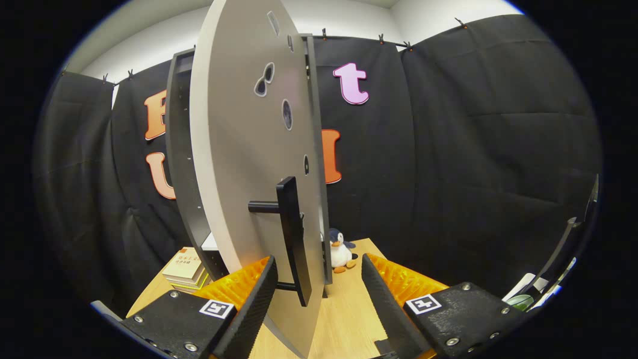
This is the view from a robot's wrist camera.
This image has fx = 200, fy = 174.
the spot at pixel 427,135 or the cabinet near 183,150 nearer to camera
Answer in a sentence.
Weighing the spot at pixel 427,135 against the cabinet near 183,150 for camera distance, the nearer is the cabinet near 183,150.

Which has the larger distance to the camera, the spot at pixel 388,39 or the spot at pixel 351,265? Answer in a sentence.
Between the spot at pixel 351,265 and the spot at pixel 388,39, the one that lies farther from the camera is the spot at pixel 388,39.

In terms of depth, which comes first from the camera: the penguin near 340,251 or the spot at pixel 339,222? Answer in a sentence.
In the comparison between the penguin near 340,251 and the spot at pixel 339,222, the closer to the camera is the penguin near 340,251.

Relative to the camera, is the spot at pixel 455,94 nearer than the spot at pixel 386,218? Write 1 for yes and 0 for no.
1

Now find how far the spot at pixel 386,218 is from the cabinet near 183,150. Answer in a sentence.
distance from the cabinet near 183,150 to the spot at pixel 386,218 is roughly 1.01 m

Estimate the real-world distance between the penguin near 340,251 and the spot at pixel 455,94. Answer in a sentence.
Going straight from the penguin near 340,251 to the spot at pixel 455,94 covers 0.98 m.

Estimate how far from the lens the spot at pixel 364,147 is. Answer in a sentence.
The depth of the spot at pixel 364,147 is 0.95 m.

